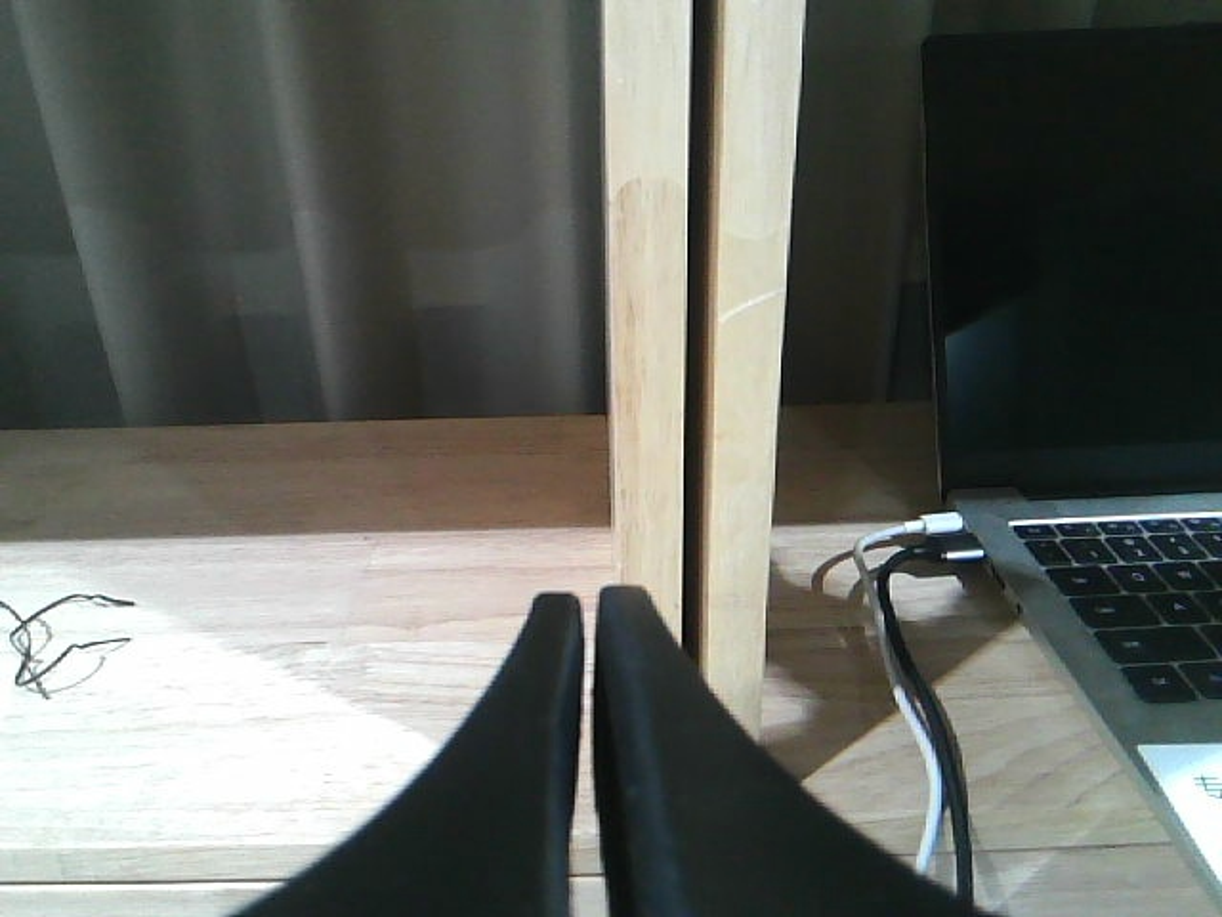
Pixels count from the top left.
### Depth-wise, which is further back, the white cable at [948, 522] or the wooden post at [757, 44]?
The white cable

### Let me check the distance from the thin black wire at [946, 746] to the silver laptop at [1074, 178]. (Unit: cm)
28.4 cm

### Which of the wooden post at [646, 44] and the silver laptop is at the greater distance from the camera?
The silver laptop

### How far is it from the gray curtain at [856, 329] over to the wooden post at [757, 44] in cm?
43.9 cm

